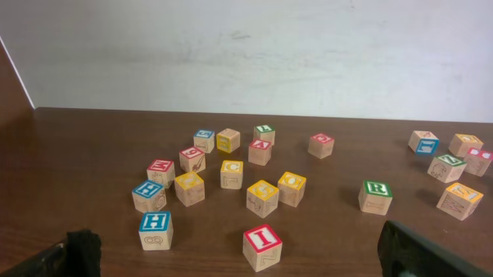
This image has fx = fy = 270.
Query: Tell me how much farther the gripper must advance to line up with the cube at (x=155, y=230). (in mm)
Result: around 145 millimetres
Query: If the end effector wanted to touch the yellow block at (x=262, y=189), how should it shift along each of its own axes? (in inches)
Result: right 1.6 inches / down 5.0 inches / forward 8.4 inches
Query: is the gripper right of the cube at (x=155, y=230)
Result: yes
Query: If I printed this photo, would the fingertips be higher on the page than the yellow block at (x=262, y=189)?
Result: no
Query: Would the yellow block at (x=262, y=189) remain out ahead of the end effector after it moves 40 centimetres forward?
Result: no
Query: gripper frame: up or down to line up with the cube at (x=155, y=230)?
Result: down
